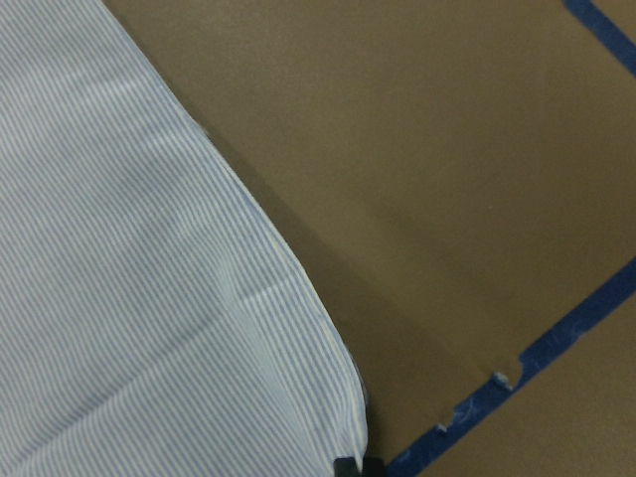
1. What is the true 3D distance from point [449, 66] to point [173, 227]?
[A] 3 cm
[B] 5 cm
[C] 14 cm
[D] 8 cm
[C]
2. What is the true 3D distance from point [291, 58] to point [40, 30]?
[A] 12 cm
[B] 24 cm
[A]
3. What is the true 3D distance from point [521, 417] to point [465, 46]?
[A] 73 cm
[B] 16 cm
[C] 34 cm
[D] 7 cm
[B]
